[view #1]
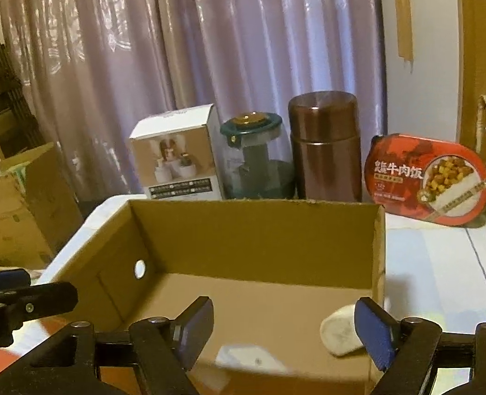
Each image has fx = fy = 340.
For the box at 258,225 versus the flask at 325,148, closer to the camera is the box.
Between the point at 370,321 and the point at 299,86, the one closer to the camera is the point at 370,321.
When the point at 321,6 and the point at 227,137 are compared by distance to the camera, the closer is the point at 227,137.
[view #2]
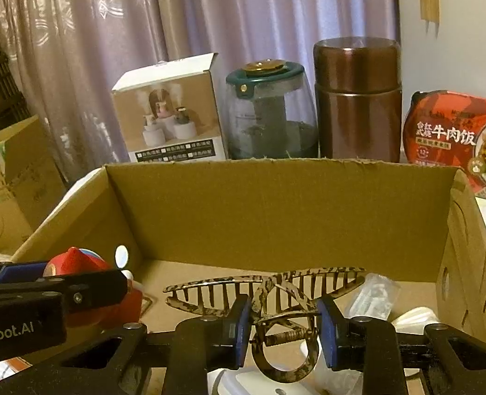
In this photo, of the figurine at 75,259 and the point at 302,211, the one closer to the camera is the figurine at 75,259.
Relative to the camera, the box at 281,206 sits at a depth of 29.7 cm.
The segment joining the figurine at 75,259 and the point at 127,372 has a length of 11.7 cm.
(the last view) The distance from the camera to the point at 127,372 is 6.8 cm.
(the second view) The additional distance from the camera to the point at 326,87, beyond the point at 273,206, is 10.6 cm.
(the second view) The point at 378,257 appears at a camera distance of 29.3 cm.
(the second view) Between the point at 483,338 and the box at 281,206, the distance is 19.5 cm.
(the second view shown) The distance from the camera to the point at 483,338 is 13.2 cm.
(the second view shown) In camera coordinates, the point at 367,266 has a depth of 30.3 cm.
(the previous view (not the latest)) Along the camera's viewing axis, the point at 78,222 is 131.6 cm out.
